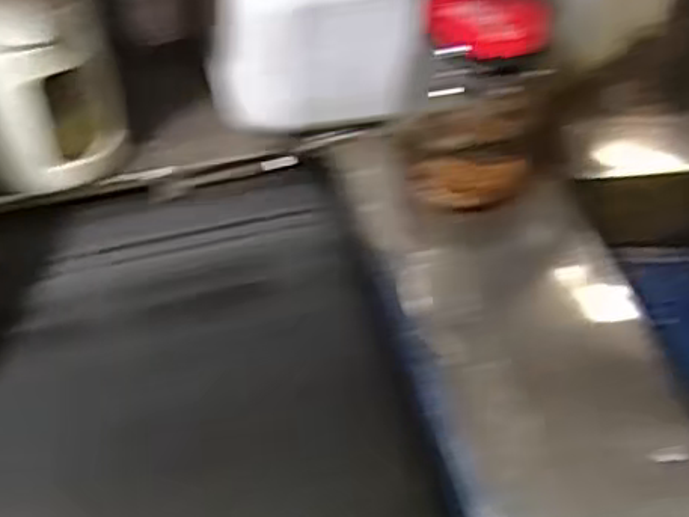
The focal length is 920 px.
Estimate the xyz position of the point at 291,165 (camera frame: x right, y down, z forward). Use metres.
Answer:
(-0.035, -0.062, 0.618)

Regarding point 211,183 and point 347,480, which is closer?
point 347,480

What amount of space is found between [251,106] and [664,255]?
0.299 meters

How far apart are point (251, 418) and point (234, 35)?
9.28 inches

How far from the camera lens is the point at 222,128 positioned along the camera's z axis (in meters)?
0.607

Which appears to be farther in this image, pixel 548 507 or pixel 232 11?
pixel 232 11

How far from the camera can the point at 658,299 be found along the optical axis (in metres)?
0.636

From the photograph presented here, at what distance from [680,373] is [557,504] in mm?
119

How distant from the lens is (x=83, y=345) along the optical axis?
21.98 inches

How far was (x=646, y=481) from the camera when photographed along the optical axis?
46.5 centimetres

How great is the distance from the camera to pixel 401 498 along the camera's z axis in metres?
0.466

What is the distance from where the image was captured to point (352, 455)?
477 millimetres

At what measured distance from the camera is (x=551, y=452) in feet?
1.560

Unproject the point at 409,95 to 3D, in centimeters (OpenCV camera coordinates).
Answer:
(3.7, -9.3, 52.8)

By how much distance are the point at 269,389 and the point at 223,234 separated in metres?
0.142

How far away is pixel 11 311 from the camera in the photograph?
54.9 centimetres

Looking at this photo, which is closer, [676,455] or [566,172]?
[676,455]

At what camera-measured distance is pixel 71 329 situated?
55.9cm

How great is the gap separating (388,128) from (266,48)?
89 mm

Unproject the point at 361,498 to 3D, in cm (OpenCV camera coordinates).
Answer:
(0.8, 12.2, 46.9)

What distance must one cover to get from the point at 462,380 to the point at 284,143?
202 mm
